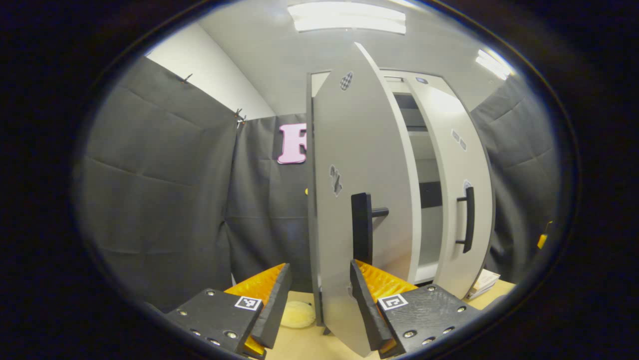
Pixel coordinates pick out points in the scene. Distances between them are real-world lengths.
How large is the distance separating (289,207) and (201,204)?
0.508 m

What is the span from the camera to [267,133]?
41.18 inches

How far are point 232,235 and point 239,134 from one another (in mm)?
821

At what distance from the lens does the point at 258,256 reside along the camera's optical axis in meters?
0.798

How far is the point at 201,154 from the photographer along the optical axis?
0.745 metres

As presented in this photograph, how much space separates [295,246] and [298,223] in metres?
0.150

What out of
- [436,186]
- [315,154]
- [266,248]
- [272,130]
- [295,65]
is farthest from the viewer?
[295,65]

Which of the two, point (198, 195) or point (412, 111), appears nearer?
point (412, 111)

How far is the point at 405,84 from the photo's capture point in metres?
0.335

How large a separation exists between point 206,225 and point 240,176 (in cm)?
41.7

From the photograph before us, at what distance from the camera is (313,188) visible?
0.386 meters

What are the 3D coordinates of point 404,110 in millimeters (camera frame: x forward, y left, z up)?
(474, -317, 303)

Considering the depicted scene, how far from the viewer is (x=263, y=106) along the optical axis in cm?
217.5

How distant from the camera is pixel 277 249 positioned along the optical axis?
0.809 m

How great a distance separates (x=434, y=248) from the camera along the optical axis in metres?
0.508

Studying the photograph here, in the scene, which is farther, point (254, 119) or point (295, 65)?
point (295, 65)

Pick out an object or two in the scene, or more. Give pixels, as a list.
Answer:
- pale round coaster (298,317)

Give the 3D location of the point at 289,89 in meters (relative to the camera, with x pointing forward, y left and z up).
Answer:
(2.066, 0.470, 1.659)
